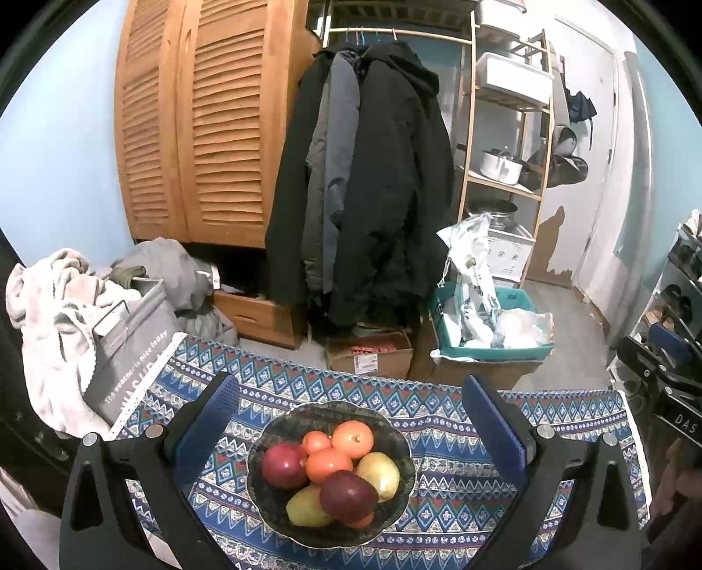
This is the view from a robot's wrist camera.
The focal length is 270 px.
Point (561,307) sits 1371 mm from the camera.
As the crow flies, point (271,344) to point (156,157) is 840 mm.
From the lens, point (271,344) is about 1031 mm away.
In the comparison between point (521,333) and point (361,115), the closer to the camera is point (361,115).
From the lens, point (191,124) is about 577 mm away.
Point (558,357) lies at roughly 1024 mm from the camera.
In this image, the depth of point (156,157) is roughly 648 mm.
